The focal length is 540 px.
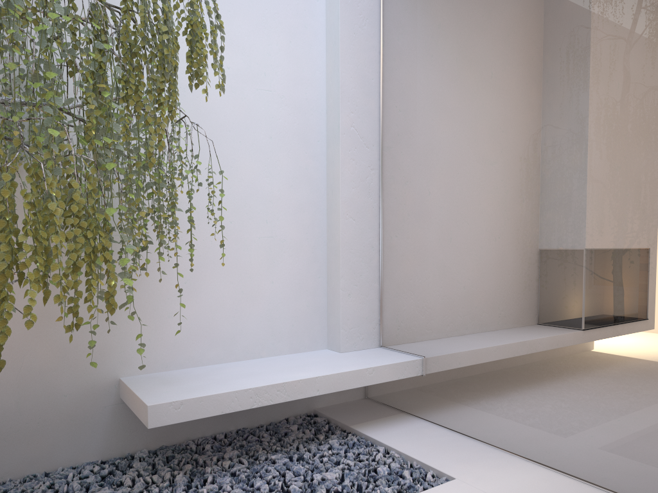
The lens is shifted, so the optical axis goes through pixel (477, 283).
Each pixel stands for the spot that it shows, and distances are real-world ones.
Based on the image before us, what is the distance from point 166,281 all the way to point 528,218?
1988mm

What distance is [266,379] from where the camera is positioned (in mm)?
2762

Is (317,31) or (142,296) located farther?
(317,31)

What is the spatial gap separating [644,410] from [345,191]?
2257 millimetres

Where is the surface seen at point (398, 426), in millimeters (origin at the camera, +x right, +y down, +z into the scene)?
(-475, 850, 3195)

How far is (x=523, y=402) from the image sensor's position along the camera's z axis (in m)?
2.68

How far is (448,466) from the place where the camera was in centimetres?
261

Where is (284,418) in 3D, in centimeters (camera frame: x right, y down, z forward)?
(-123, 86, 343)

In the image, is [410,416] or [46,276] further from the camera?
[410,416]

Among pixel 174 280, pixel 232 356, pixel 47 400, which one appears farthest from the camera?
pixel 232 356

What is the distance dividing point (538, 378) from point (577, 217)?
79cm

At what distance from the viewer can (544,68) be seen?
8.22 feet

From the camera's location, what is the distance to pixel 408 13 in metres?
3.29

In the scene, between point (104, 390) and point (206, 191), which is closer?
point (104, 390)

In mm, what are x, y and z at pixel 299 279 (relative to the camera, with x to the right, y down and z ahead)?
(-1160, -22, 3441)

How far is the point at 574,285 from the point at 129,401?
220cm

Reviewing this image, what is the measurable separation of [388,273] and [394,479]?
1.42 metres

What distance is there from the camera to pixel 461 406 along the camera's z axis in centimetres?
304

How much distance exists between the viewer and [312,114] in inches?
135

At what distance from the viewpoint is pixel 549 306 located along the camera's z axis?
253 centimetres

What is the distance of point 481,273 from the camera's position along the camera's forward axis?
9.43 feet

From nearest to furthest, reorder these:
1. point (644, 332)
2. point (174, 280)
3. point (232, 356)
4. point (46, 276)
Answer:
point (46, 276), point (644, 332), point (174, 280), point (232, 356)

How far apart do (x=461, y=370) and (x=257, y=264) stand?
1.41m
